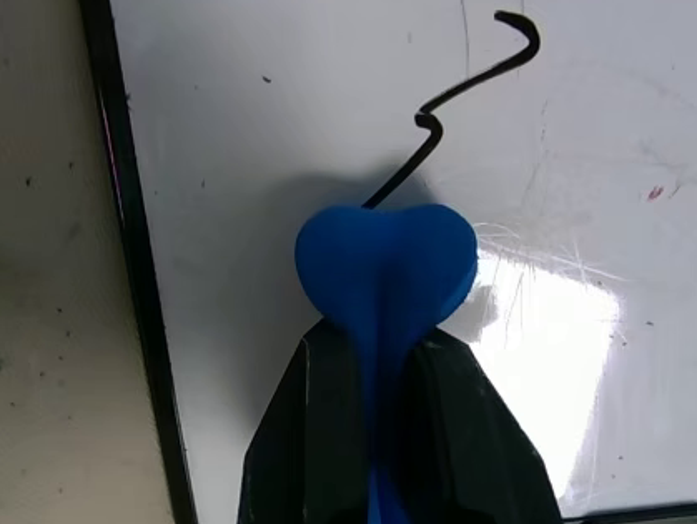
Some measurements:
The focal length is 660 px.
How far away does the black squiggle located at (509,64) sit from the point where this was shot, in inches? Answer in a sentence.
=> Measured from the camera, the black squiggle located at (509,64) is 5.0 inches away.
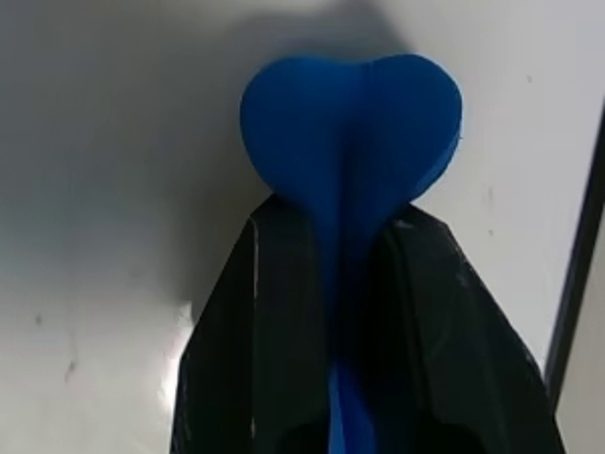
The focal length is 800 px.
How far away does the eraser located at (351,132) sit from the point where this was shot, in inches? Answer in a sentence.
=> Measured from the camera, the eraser located at (351,132) is 4.6 inches away.
